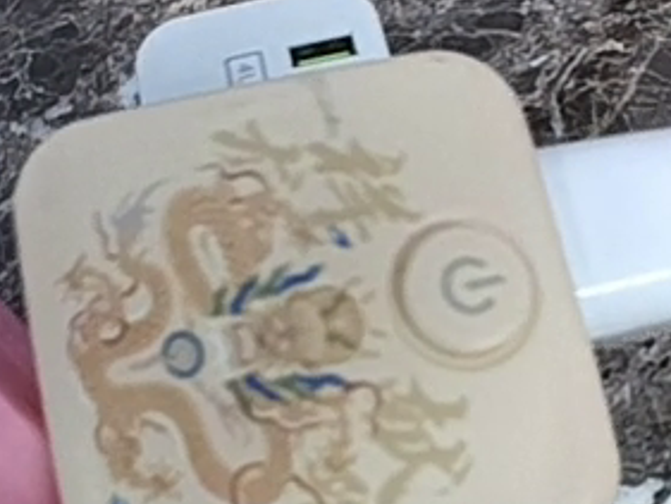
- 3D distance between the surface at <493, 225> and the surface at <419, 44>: 0.116 m
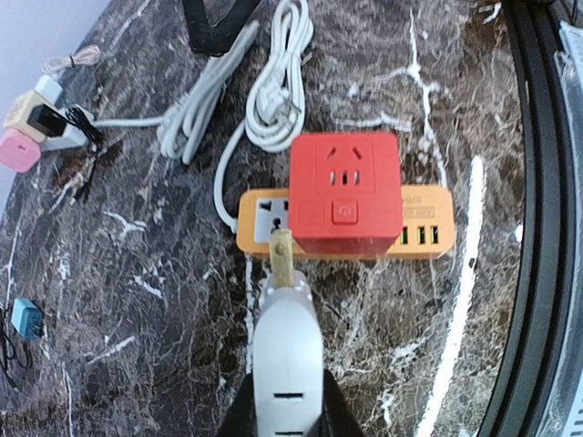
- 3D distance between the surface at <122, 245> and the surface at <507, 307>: 0.362 m
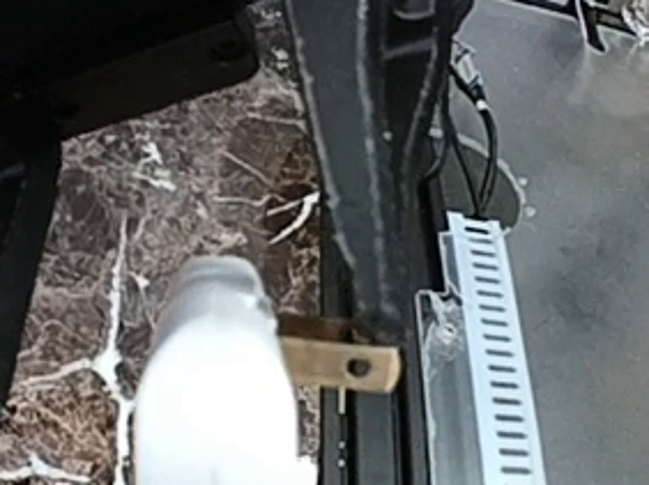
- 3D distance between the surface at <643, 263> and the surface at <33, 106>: 0.496 m
